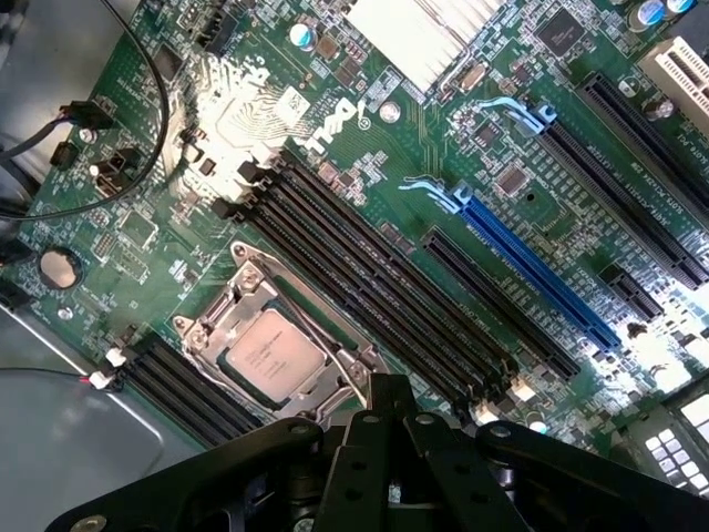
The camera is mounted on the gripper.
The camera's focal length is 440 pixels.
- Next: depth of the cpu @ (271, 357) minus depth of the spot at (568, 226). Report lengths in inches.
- Roughly 1.5 inches.
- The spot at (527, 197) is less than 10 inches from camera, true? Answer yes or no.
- yes
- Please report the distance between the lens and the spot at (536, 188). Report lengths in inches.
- It's 6.9 inches away.
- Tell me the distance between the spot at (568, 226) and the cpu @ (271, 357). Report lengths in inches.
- It's about 5.8 inches.
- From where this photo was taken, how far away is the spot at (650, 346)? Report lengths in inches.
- The spot at (650, 346) sits about 7.4 inches away.
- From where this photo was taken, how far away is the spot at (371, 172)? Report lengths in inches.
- The camera is 7.3 inches from the spot at (371, 172).
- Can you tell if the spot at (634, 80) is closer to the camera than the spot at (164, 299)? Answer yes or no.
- yes
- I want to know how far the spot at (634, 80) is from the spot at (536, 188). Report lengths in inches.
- Best guess: 2.0 inches.
